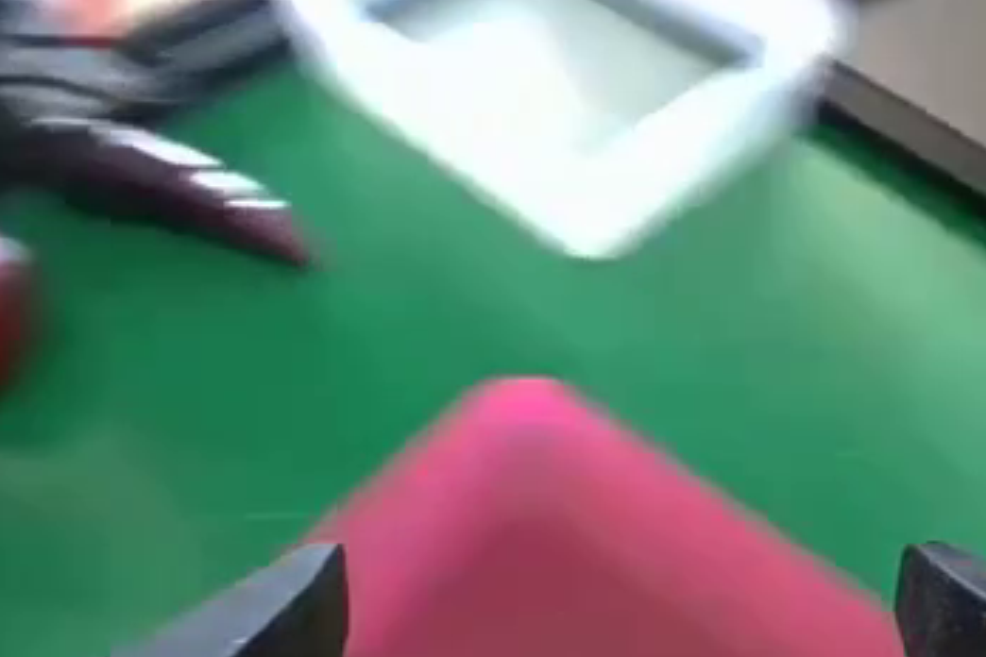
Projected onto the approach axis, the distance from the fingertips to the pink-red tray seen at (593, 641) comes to 20.1 cm.
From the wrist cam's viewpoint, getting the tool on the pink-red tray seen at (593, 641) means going down.
